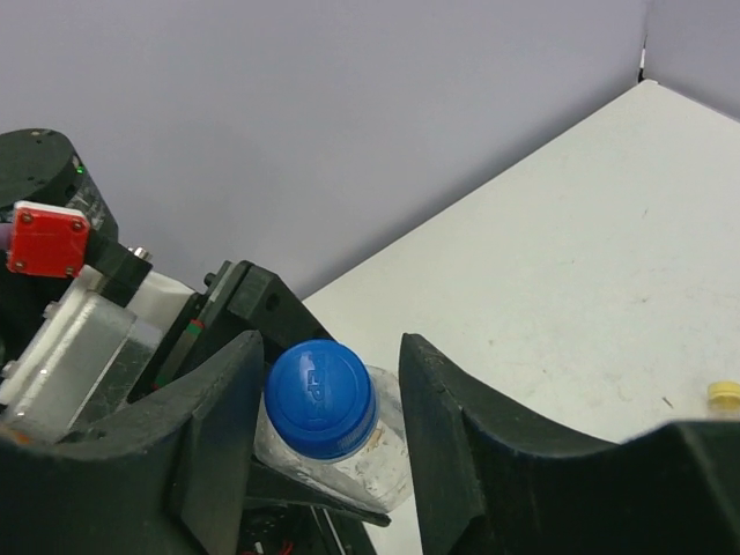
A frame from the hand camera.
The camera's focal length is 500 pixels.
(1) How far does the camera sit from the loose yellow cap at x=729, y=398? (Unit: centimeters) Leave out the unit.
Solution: 49.8
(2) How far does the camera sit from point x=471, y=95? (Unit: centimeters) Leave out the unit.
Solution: 67.3
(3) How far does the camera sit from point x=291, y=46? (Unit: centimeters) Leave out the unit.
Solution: 51.8
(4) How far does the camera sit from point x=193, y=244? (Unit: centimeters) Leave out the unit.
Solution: 61.5
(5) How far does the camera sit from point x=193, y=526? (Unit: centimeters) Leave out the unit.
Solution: 7.8
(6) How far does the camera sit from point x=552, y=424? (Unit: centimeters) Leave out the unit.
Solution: 8.2
